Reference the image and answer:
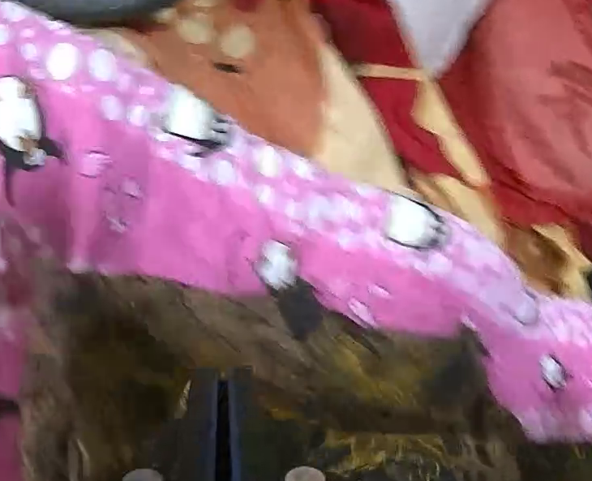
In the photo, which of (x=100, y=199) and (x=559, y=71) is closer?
(x=100, y=199)

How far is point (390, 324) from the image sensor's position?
13.34 inches

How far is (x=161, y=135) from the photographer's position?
269 mm

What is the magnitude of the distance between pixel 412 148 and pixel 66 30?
0.951ft

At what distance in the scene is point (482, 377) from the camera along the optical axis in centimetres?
36.7

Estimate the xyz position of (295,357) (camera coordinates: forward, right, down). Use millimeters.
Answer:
(278, 1, 66)

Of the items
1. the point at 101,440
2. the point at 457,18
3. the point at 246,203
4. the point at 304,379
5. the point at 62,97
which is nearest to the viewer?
the point at 101,440

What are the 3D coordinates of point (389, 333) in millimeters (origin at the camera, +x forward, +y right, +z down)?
(331, 64, 62)

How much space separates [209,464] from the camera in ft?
0.255

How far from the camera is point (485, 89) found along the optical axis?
0.602 meters

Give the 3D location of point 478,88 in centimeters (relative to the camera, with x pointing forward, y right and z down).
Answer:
(60.7, 24.5, -19.8)

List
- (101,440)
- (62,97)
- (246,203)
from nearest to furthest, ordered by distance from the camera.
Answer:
(101,440)
(62,97)
(246,203)

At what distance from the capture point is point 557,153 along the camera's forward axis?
1.980 feet

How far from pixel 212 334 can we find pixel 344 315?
0.344ft

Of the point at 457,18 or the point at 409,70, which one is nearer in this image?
the point at 409,70

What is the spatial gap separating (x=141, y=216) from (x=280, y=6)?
0.825ft

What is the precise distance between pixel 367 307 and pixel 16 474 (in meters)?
0.246

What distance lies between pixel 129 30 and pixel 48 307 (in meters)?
0.228

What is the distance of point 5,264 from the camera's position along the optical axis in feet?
0.633

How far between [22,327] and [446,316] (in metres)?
0.295

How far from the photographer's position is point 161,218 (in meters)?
0.267

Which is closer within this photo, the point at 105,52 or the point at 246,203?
the point at 105,52

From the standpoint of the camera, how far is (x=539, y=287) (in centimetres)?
58.6
